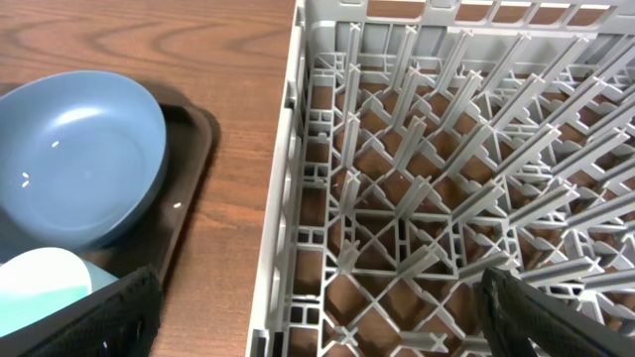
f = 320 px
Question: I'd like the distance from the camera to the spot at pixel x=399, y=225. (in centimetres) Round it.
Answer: Approximately 30 cm.

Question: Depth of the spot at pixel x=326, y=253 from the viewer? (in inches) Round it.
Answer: Approximately 11 in.

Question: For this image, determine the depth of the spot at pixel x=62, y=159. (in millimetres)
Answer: Approximately 342 mm.

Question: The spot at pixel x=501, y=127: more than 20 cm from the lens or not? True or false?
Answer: True.

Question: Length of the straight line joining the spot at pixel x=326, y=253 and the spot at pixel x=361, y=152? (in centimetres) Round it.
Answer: Approximately 11 cm.

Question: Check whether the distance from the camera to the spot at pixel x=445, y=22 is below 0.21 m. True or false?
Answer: False.

